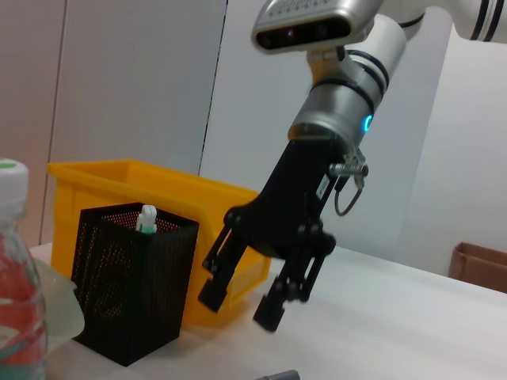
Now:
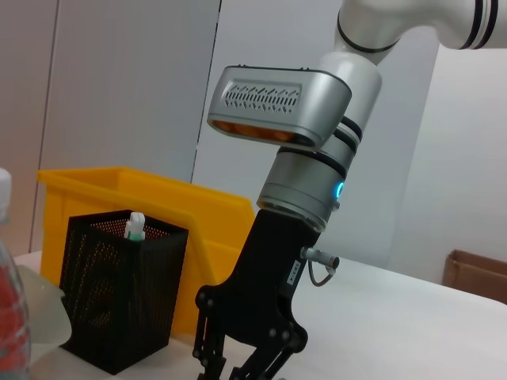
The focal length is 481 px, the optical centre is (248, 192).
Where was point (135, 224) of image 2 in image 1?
[147, 217]
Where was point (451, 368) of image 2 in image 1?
[461, 361]
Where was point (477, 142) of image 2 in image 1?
[485, 134]
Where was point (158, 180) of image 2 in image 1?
[167, 172]
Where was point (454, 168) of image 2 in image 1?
[461, 160]
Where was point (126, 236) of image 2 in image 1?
[138, 228]
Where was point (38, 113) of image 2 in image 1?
[47, 106]
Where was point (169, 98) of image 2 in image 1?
[177, 90]
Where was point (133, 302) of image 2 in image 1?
[145, 294]
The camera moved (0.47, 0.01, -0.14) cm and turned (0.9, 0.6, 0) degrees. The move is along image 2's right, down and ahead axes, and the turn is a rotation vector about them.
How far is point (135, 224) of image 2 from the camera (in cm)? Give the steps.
Match in image 1: (147, 217)
Lens distortion: small
With the camera's turn undone = (147, 217) rotated by (-0.9, -0.6, 0) degrees = (142, 225)
Shift in x = 142 - 135 = 7 px, too small to triangulate
Depth by eye ≈ 36.2 cm
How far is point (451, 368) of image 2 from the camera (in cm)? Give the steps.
Match in image 1: (461, 361)
Lens distortion: small
With the camera's turn undone = (461, 361) rotated by (-0.9, -0.6, 0) degrees = (456, 369)
Shift in x = 456 - 451 = 5 px, too small to triangulate
Depth by eye ≈ 50.5 cm
